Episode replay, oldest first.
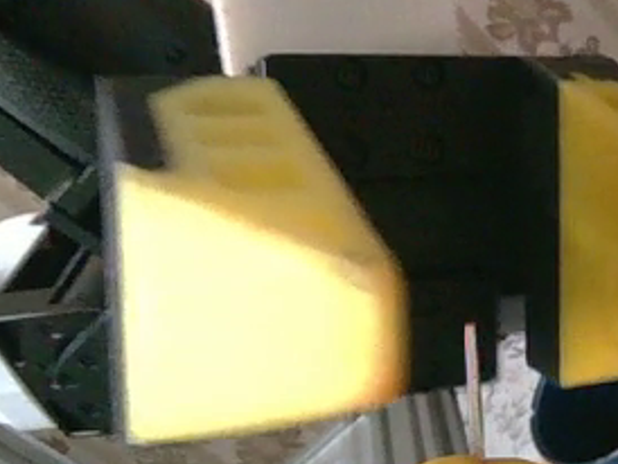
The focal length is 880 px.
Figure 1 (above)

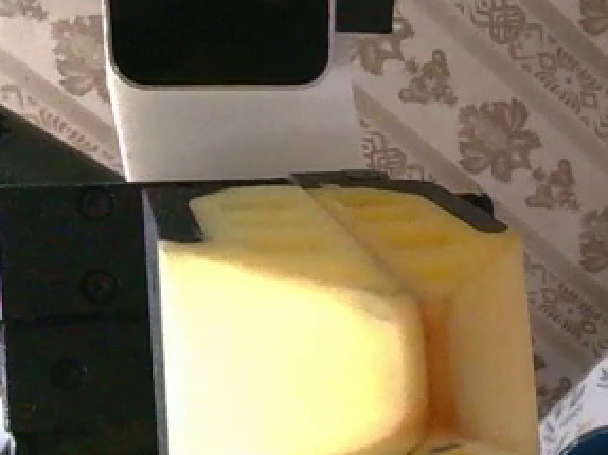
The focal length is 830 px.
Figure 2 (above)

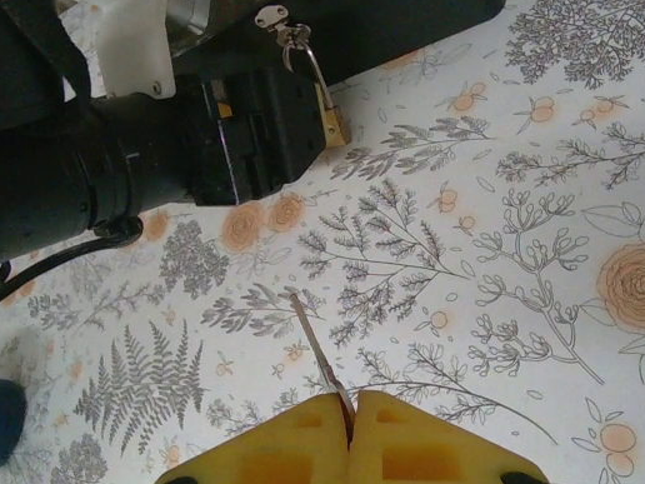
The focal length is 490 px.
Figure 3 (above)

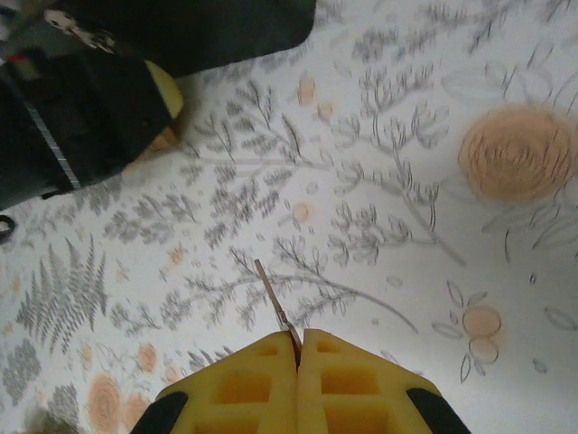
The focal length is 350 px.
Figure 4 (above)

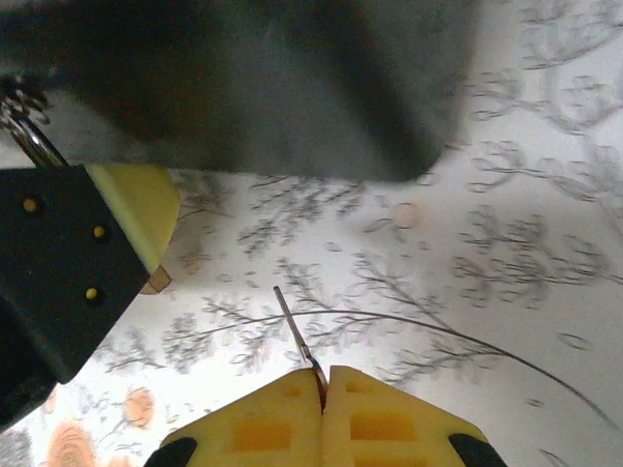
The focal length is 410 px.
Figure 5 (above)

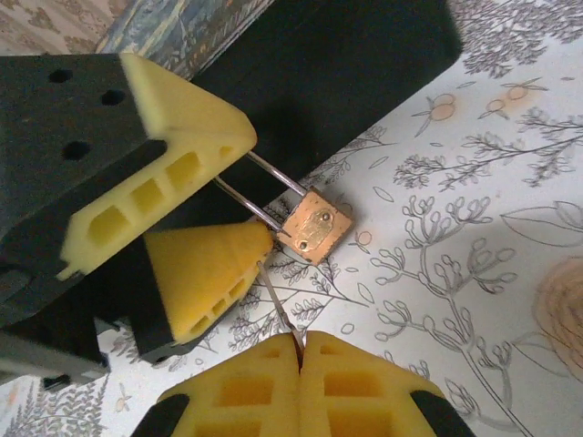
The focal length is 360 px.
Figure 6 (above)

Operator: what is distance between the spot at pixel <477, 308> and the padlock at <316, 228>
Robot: 0.072 m
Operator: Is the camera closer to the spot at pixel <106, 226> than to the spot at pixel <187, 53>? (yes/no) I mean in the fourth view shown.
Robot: no
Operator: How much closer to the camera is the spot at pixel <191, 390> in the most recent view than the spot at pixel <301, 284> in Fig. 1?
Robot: 0.031 m
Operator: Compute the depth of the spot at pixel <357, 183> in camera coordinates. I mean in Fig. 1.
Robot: 0.171 m
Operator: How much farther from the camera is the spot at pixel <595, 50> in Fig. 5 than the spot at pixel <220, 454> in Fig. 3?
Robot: 0.042 m
